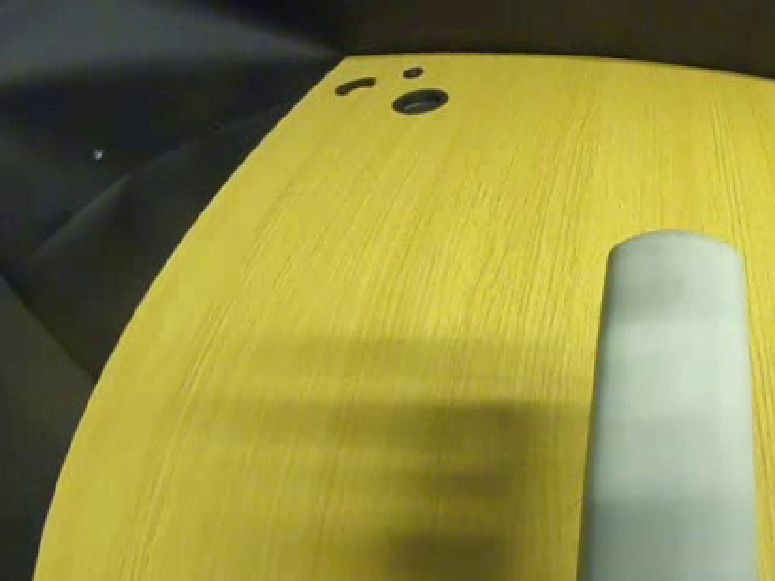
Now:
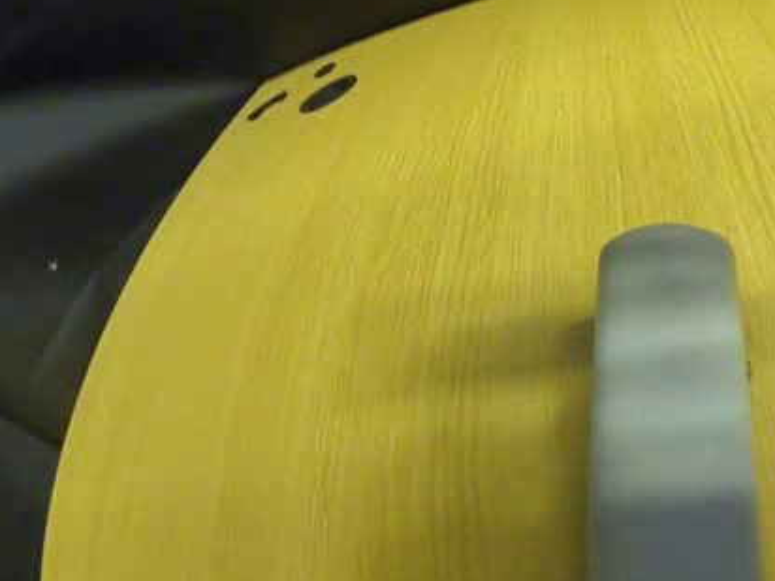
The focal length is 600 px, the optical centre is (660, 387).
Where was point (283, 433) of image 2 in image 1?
[399, 379]
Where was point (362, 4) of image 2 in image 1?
[461, 22]
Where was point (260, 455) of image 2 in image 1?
[375, 391]
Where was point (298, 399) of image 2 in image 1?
[414, 358]
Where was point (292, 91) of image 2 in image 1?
[381, 81]
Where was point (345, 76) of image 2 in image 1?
[434, 87]
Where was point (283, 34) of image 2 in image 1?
[380, 20]
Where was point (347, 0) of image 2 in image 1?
[451, 14]
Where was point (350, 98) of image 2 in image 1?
[437, 111]
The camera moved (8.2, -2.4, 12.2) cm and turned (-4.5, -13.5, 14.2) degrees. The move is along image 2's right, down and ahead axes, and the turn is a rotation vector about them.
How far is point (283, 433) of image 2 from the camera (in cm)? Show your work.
Match in image 1: (399, 379)
Lens distortion: too large to triangulate
Depth by eye ≈ 20.3 cm
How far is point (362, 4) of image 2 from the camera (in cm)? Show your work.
Match in image 1: (461, 22)
Lens distortion: too large to triangulate
Depth by eye ≈ 41.5 cm
